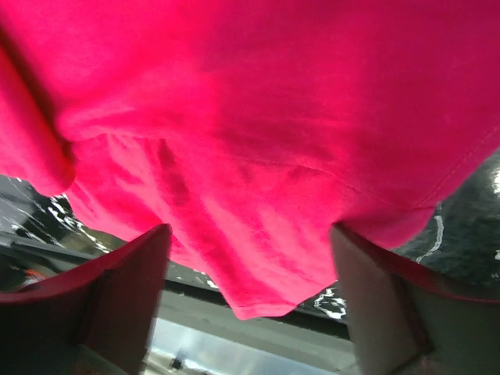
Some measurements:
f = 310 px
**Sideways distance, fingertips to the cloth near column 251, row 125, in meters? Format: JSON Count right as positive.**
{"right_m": 0.001}

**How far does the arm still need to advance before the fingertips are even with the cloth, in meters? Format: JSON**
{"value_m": 0.012}

